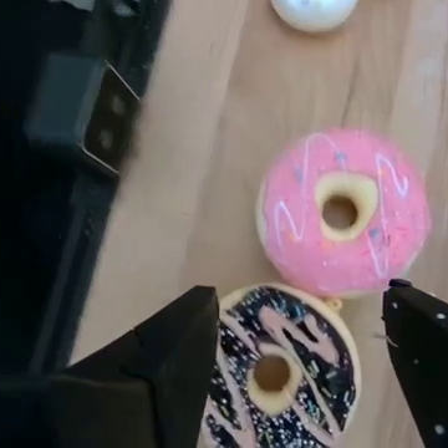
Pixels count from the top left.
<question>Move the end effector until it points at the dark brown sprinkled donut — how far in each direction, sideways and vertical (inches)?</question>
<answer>0.1 inches left; 2.6 inches down</answer>
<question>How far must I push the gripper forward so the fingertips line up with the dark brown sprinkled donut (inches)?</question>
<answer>1.9 inches</answer>
